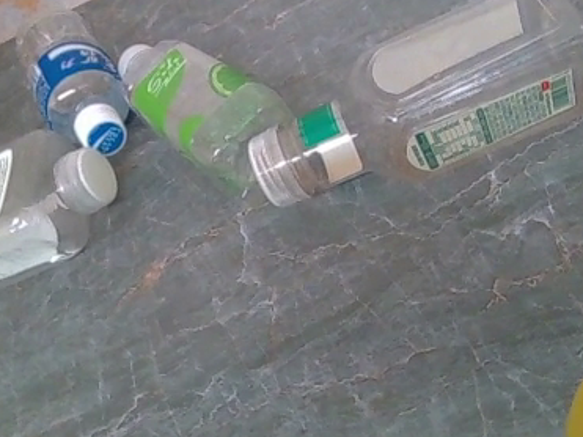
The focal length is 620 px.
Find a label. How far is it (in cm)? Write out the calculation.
Pixel: (469, 132)
Edge pixels: (409, 158), (572, 87)
Apparent span = sqrt((572 - 409)**2 + (158 - 87)**2) = 178 px
Actual span ~ 7.6 cm
Depth = focal length * actual span / apparent span = 620 * 7.6 / 178 = 26.5 cm
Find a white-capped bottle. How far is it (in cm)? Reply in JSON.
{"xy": [486, 77], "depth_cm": 26.1}
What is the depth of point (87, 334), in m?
0.359
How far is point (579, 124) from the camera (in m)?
0.289
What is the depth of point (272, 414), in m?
0.278
